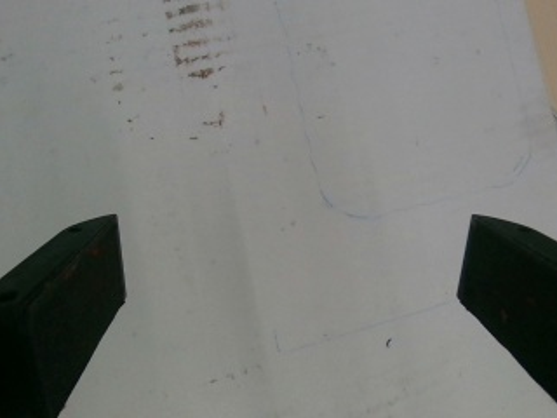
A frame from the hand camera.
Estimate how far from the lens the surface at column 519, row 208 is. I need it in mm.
300
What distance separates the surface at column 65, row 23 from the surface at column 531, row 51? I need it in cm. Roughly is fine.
35
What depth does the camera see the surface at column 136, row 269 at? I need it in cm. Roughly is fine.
23
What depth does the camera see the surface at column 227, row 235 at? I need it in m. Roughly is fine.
0.24
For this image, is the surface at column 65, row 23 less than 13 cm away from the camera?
no
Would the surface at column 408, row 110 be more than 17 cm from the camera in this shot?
yes
